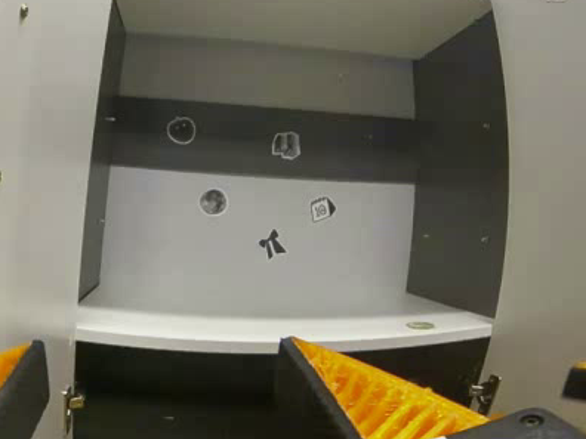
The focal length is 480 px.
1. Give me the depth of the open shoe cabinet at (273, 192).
0.684m
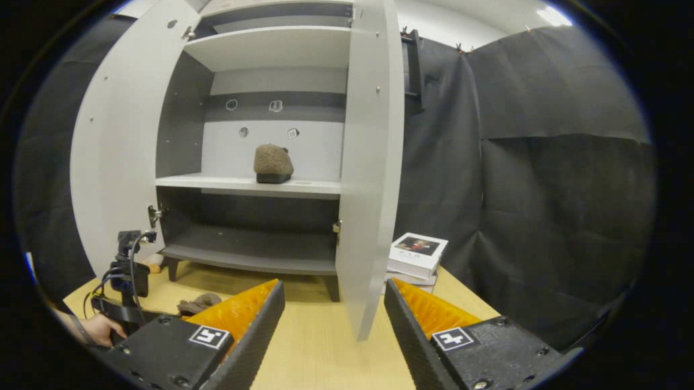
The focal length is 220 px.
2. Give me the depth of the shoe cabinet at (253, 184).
0.398m
